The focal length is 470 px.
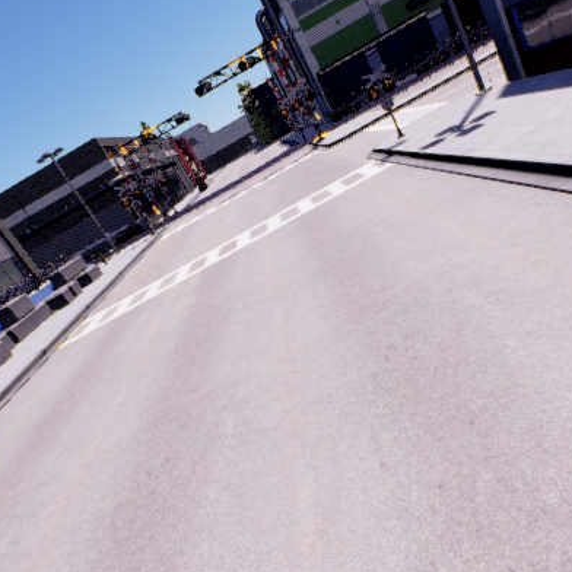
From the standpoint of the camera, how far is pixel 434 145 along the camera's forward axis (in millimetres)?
14742

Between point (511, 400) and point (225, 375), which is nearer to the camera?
point (511, 400)

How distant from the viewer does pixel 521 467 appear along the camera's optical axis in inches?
145

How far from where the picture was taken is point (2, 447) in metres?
10.8

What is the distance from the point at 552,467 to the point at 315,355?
385cm

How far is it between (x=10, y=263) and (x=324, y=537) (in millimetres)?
32187

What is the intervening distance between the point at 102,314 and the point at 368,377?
16541 mm

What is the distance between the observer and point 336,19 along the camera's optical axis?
47.5 m

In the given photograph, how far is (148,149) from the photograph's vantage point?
233 ft

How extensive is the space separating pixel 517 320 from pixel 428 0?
5174cm

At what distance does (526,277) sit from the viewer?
19.7 ft

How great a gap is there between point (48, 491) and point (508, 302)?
7.51 meters

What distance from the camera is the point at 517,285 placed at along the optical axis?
596cm

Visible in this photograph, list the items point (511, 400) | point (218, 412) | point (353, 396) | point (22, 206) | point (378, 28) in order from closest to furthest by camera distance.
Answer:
1. point (511, 400)
2. point (353, 396)
3. point (218, 412)
4. point (378, 28)
5. point (22, 206)

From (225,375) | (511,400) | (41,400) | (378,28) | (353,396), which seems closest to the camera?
(511,400)

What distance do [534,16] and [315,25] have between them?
3729cm

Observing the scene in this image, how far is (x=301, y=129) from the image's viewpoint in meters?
51.0

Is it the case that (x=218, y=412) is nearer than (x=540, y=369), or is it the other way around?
(x=540, y=369)

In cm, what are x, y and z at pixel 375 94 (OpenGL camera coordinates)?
(355, 758, -1837)

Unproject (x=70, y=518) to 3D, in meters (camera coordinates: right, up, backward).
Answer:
(-2.97, -3.22, -6.49)

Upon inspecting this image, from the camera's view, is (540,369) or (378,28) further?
(378,28)

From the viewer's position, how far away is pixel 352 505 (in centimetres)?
420

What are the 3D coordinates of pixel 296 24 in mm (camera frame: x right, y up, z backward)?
(1139, 26660, -47402)
